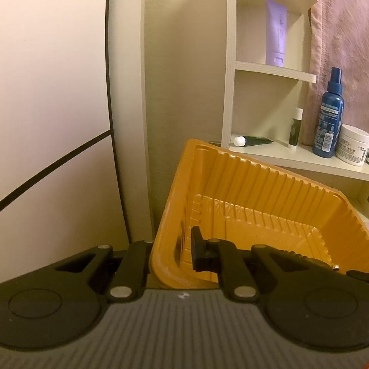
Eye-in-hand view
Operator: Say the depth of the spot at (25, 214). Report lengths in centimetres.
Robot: I'd estimate 20.6 cm.
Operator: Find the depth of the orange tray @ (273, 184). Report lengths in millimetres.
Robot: The depth is 274 mm.
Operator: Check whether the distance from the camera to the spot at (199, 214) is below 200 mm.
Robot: no
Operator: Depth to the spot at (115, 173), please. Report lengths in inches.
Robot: It's 16.3 in away.
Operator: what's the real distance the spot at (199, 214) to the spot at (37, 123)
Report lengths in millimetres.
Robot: Estimated: 229 mm.
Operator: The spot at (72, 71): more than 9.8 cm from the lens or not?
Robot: yes
